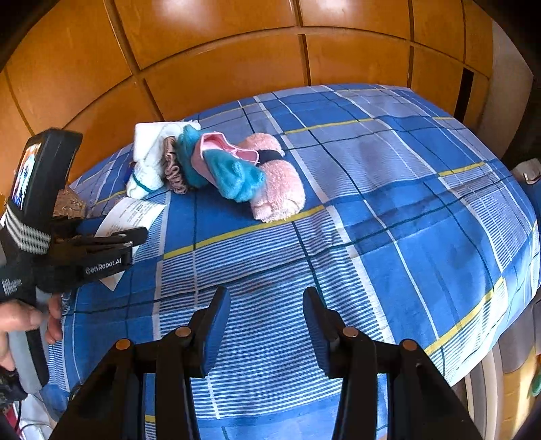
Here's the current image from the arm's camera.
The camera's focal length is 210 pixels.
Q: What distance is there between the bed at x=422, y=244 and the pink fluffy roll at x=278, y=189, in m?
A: 0.140
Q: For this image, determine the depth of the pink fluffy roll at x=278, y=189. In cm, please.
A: 16.8
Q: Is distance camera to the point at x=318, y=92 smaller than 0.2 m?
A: No
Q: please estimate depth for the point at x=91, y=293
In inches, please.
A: 6.9
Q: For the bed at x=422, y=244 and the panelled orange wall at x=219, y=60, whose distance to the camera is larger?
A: panelled orange wall
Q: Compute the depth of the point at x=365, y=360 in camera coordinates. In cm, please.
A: 5.9
